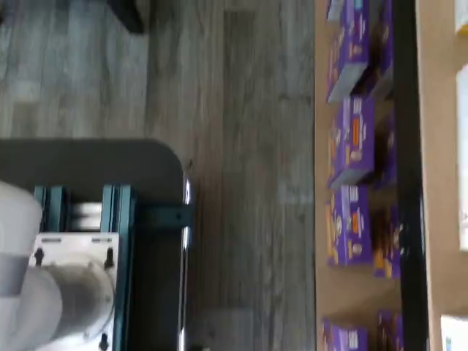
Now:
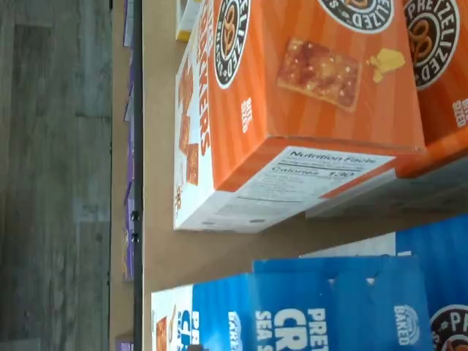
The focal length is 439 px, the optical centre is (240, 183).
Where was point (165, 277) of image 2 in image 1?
[453, 303]
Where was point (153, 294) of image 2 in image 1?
[443, 318]
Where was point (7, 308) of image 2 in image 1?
[225, 278]
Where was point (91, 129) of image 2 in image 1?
[293, 111]
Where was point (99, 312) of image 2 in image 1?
[304, 290]
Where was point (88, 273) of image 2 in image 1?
[293, 251]
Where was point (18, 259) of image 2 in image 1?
[233, 235]
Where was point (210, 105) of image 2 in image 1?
out of view
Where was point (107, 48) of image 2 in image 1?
[308, 27]
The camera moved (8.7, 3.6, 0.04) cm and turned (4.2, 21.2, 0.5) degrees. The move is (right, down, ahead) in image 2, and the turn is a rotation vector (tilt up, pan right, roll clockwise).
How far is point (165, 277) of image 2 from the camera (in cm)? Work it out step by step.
In image 1: (453, 303)
Lens distortion: small
With the camera's turn undone = (453, 303) rotated by (-4.2, -21.2, -0.5) degrees = (279, 324)
Shift in x = 279 - 165 = 114 px
Pixels from centre = 279 - 240 = 39 px
Depth = (focal length · move right - pixels from centre · move ahead) / shift = (439 · 8.7 - 39 · 0.04) / 114 = (3819.3 - 1.56) / 114 = 3817.74 / 114 = 33.5 cm
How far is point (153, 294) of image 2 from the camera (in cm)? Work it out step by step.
In image 1: (443, 318)
Lens distortion: small
With the camera's turn undone = (443, 318) rotated by (-4.2, -21.2, -0.5) degrees = (271, 339)
Shift in x = 271 - 153 = 118 px
Pixels from centre = 271 - 240 = 31 px
Depth = (focal length · move right - pixels from centre · move ahead) / shift = (439 · 8.7 - 31 · 0.04) / 118 = (3819.3 - 1.24) / 118 = 3818.06 / 118 = 32.4 cm
